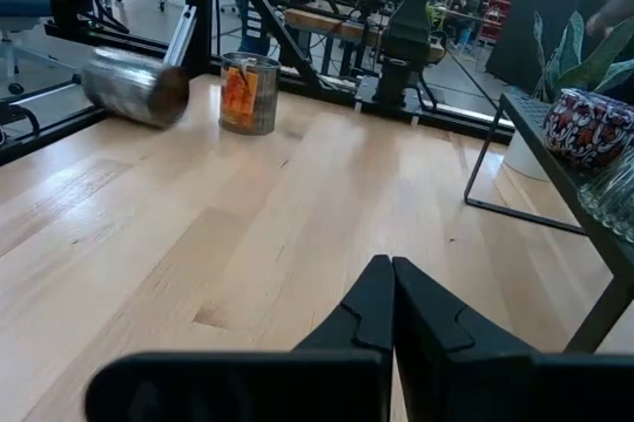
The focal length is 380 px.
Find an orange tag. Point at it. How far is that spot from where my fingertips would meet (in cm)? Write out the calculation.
Where the fingertips would meet: at (397, 277), depth ≈ 10.9 cm
Orange tag: at (237, 99), depth ≈ 47.7 cm
Forward = object depth - fingertip depth = 47.7 - 10.9 = 36.8 cm
Right of the fingertips ≈ -16.4 cm
Down from the fingertips ≈ -16.1 cm
Straight-line distance = √(forward² + right² + down²) = √(36.8² + (-16.4)² + (-16.1)²) = 43.4 cm
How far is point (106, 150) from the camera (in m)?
0.39
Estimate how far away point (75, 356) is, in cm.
21.1
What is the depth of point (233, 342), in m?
0.24
